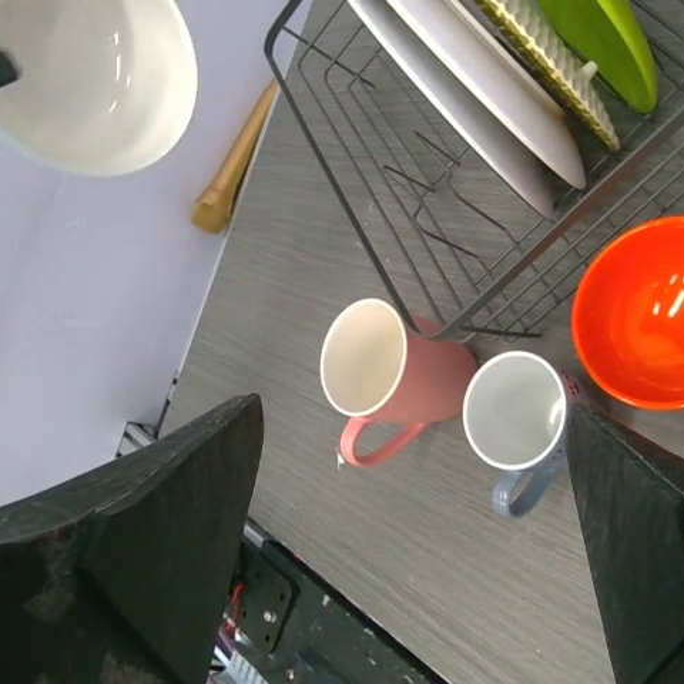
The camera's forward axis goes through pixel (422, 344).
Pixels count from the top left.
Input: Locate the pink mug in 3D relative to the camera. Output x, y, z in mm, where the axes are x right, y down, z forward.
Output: (-39, 17, 466)
